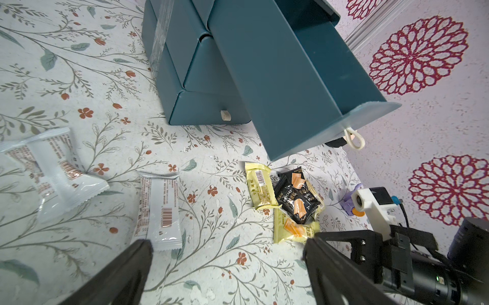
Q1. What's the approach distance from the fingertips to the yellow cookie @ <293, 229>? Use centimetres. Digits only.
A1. 13.3

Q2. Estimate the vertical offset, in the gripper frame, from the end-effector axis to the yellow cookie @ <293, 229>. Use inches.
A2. 5.8 down

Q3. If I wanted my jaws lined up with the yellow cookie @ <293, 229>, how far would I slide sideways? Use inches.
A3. 4.0 right

